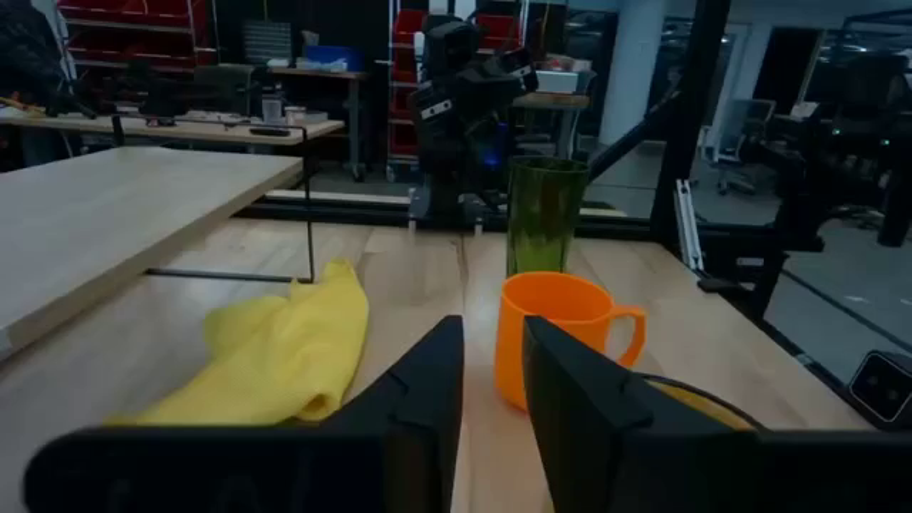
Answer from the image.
Which way, left or right, would I slide the gripper in a photo edit to move it toward the green tumbler?
Right.

Cropping away the upper part of the picture bit by bit, which of the green tumbler or the orange mug is the last to remain?
The orange mug.

Taking min over x of the image's centre point and the yellow cloth at pixel 287,342, which would be picked, the object or the centre?
The object.

